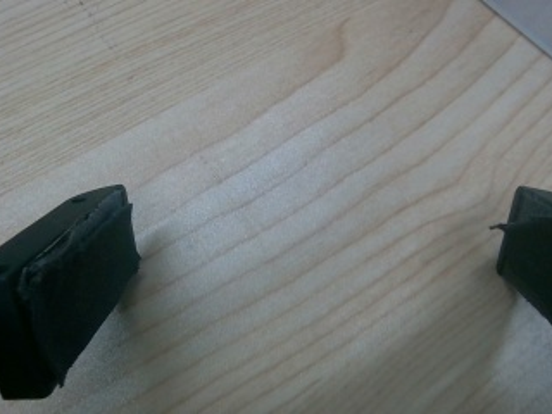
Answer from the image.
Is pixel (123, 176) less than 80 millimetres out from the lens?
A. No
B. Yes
A

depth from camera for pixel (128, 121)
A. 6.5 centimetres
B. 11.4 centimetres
B

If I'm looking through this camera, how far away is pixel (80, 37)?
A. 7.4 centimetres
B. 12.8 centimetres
B

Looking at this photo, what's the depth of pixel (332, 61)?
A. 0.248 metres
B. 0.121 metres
B

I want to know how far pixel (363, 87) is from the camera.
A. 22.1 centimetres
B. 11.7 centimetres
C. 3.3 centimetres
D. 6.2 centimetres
B

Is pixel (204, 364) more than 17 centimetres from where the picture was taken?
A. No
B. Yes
A

